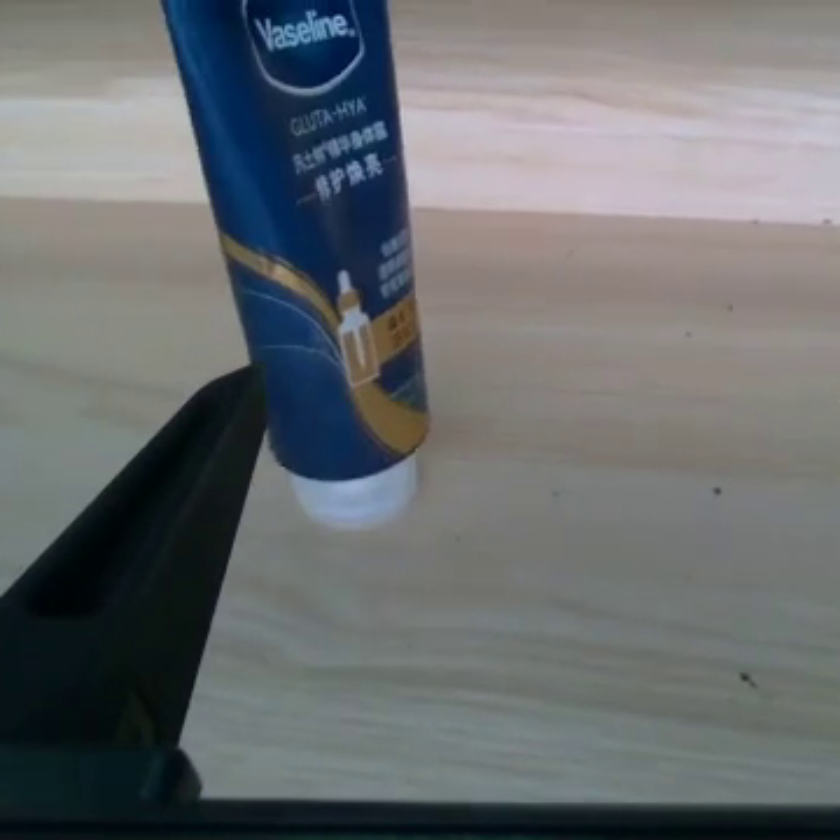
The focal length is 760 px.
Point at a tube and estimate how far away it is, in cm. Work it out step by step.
Location: (311, 257)
Edge pixels: (228, 268), (411, 247)
Apparent span = sqrt((411 - 228)**2 + (268 - 247)**2) = 184 px
Actual span ~ 5.9 cm
Distance = focal length * actual span / apparent span = 760 * 5.9 / 184 = 24.4 cm
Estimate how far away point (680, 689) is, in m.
0.24
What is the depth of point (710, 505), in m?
0.31
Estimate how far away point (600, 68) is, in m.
0.52
